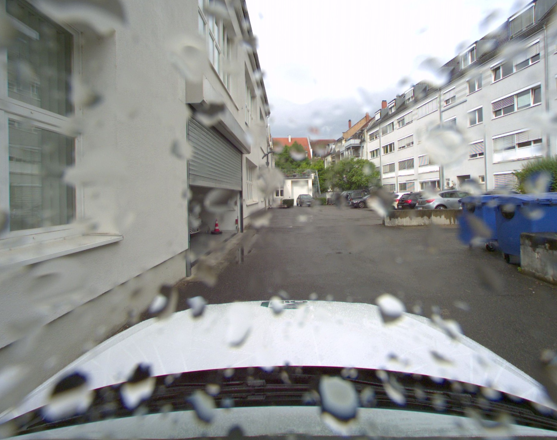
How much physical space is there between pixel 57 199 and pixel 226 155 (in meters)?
5.97

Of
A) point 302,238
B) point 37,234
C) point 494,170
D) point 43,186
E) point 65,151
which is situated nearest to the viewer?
point 37,234

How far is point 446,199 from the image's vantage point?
52.1 feet

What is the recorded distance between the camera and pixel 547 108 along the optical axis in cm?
1924

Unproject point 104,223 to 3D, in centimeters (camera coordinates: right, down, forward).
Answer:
(-197, 3, 327)

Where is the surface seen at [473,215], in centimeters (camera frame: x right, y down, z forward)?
(482, -11, 705)

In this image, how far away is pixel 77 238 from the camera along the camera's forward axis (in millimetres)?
3124

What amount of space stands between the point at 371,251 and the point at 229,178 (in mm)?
4837

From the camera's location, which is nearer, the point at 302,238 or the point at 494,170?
the point at 302,238

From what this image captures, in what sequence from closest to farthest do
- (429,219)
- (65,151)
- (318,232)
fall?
(65,151)
(318,232)
(429,219)

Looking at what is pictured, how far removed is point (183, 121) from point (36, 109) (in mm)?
2660

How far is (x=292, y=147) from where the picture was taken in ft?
232

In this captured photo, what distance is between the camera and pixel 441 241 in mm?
8271

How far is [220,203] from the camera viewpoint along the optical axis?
11.7m

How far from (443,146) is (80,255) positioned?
35136mm

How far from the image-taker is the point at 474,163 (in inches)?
1036

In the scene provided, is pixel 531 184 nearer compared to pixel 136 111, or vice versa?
pixel 136 111

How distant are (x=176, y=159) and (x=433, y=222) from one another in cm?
1085

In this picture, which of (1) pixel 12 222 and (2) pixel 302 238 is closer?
(1) pixel 12 222

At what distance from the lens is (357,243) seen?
28.1ft

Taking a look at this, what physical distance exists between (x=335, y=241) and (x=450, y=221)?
19.8ft

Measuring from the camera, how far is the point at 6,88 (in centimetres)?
228

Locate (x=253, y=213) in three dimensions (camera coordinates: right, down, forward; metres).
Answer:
(-1.33, -0.38, 15.38)
